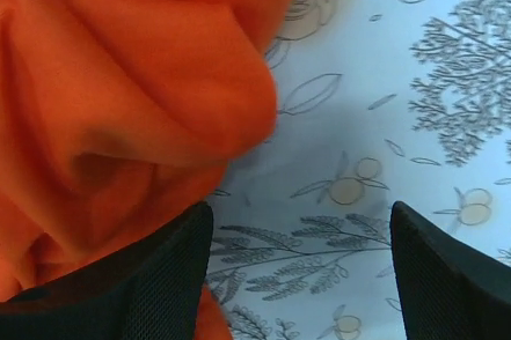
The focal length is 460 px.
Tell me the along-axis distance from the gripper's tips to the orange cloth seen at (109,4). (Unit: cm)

Approx. 1.3 centimetres.

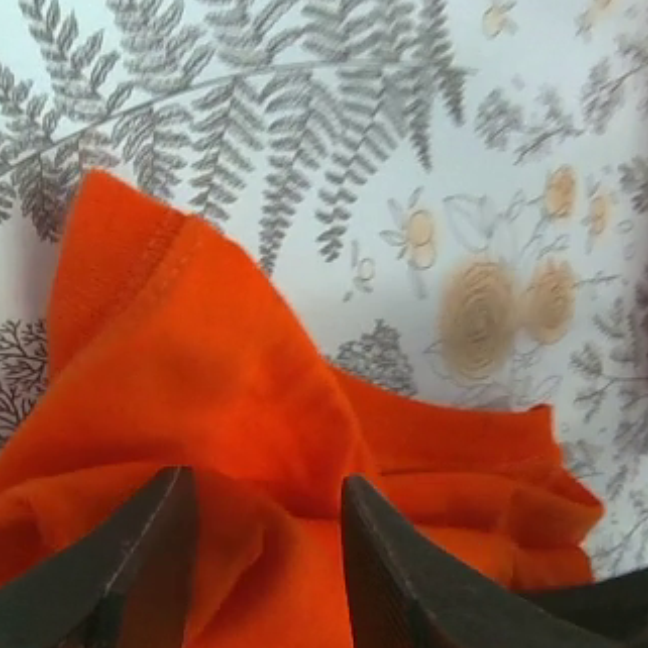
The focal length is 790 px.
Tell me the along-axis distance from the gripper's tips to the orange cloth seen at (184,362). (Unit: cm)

Approx. 2.2 centimetres.

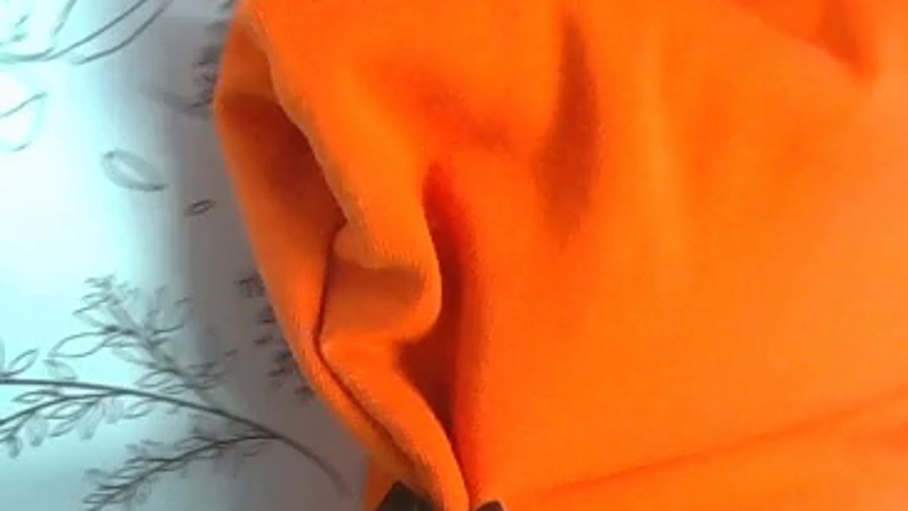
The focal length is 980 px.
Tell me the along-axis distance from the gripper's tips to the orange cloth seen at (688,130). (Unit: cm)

Approx. 4.0 centimetres.

